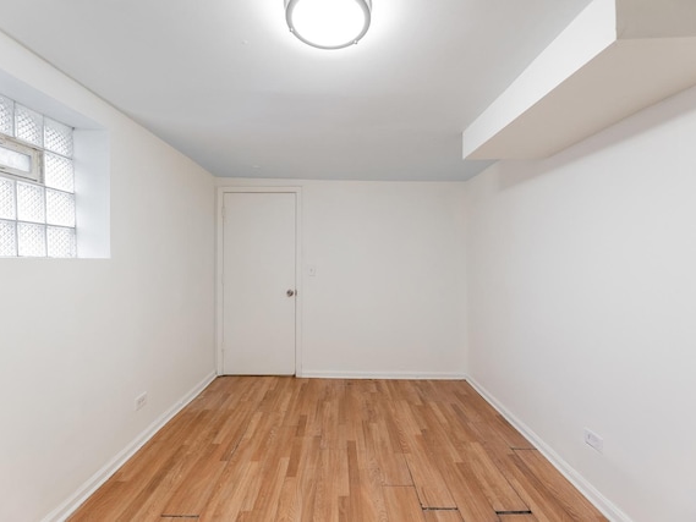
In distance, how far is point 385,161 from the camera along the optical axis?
3068 millimetres

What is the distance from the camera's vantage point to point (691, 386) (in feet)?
4.39

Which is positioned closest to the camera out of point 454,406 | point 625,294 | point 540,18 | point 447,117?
point 540,18

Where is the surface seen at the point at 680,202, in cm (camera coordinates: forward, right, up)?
(138, 138, 24)

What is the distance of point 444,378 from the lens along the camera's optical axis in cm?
377

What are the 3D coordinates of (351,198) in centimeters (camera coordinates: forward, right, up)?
(381, 4, 71)

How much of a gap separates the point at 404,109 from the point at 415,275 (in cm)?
216

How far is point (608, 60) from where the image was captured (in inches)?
46.3

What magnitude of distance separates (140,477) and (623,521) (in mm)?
2604

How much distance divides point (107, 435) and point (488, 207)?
343 cm

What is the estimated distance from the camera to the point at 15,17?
4.19ft

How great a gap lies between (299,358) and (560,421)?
2.54m

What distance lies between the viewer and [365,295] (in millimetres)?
3824

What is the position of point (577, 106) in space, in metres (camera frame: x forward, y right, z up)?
(1.53, 1.05, 0.71)

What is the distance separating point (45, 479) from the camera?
160 cm

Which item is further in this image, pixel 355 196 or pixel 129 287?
pixel 355 196

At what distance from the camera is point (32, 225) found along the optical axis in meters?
1.71

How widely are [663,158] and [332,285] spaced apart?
2928 mm

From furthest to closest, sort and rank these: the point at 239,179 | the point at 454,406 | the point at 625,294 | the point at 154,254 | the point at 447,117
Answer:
the point at 239,179 > the point at 454,406 > the point at 154,254 > the point at 447,117 > the point at 625,294

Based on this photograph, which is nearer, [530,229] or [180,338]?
[530,229]

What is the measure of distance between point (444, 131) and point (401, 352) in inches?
96.0

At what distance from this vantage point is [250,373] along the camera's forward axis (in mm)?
3799

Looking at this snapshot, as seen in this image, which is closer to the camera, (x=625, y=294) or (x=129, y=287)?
(x=625, y=294)
